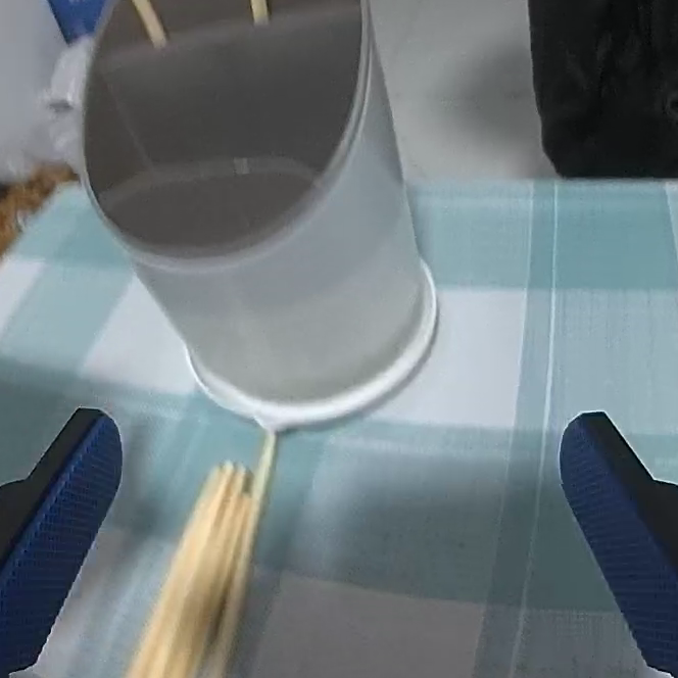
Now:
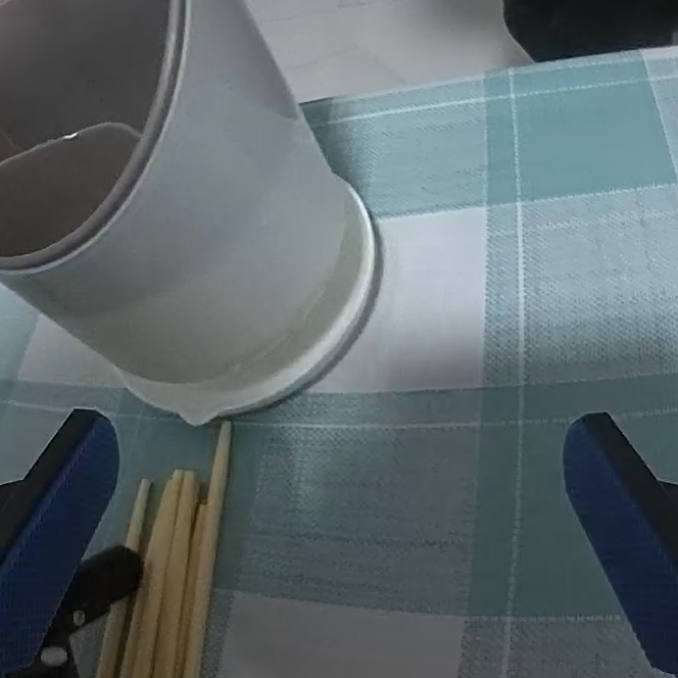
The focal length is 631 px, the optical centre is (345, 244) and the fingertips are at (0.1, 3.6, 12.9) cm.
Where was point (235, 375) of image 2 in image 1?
[307, 393]
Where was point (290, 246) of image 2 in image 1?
[385, 292]
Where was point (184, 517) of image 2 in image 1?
[233, 505]
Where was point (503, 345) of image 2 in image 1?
[532, 399]
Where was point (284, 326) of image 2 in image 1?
[362, 357]
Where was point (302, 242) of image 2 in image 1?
[391, 294]
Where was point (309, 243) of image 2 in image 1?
[395, 295]
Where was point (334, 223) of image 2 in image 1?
[412, 282]
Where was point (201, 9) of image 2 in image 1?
[372, 90]
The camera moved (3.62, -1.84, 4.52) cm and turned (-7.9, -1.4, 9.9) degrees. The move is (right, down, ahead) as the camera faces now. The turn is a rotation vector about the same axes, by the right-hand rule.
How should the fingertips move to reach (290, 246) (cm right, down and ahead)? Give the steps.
Same point in image 1: (385, 292)
Lens distortion: small
Corrected for the turn = (385, 292) rotated by (7.9, 1.4, -9.9) degrees = (401, 196)
Disparity in x = 401 - 290 = 111 px
Pixels from centre = 401 - 345 = 56 px
Depth = (focal length * move right - pixels from centre * move ahead) / disparity = (631 * 3.62 - 56 * 4.52) / 111 = (2284.22 - 253.12) / 111 = 2031.1 / 111 = 18.3 cm
Right of the camera = (x - centre x) * depth / focal length = (290 - 345) * 18.3 / 631 = -1.6 cm
Down from the camera = (y - centre y) * depth / focal length = (246 - 244) * 18.3 / 631 = 0.1 cm
From the fingertips = (right, down, depth) - fingertips = (-1.6, 0.1, 18.3) - (0.1, 3.6, 12.9) = (-1.7, -3.5, 5.4) cm
Between the fingers? no
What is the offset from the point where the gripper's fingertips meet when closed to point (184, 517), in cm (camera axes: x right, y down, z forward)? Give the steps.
Same point in image 1: (233, 505)
Lens distortion: too large to triangulate
Estimated depth ~ 19.6 cm
Right of the camera ~ -5.5 cm
Down from the camera ~ 9.3 cm
From the fingertips = (right, down, depth) - fingertips = (-5.5, 9.3, 19.6) - (0.1, 3.6, 12.9) = (-5.6, 5.7, 6.7) cm
Between the fingers? no
